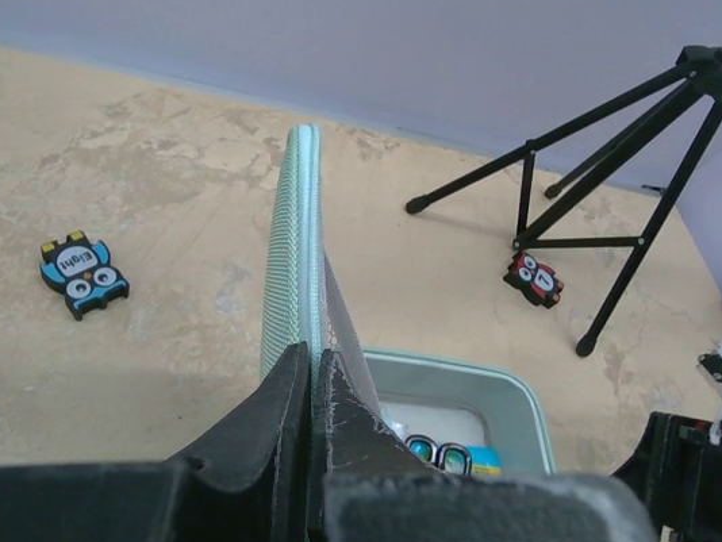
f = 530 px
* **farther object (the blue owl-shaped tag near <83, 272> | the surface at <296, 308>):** The blue owl-shaped tag near <83, 272>
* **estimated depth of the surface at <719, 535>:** 0.391m
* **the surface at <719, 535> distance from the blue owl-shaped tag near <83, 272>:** 0.531m
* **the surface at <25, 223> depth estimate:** 0.447m
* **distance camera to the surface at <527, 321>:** 0.626m
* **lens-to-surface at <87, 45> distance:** 0.573m
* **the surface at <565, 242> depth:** 0.612m
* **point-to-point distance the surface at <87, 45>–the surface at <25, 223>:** 0.246m
